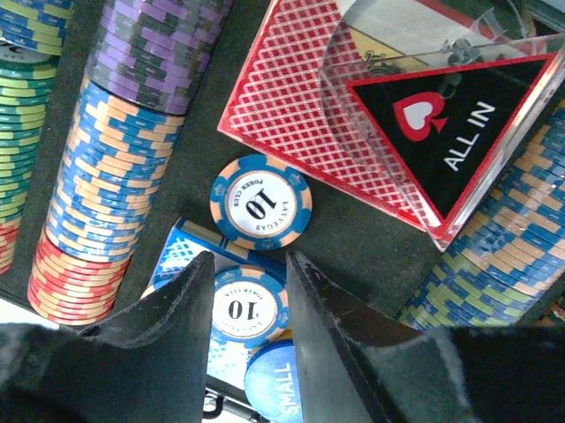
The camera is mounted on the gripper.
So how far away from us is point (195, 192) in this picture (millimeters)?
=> 151
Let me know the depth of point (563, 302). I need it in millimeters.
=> 162
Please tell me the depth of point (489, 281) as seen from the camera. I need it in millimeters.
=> 145
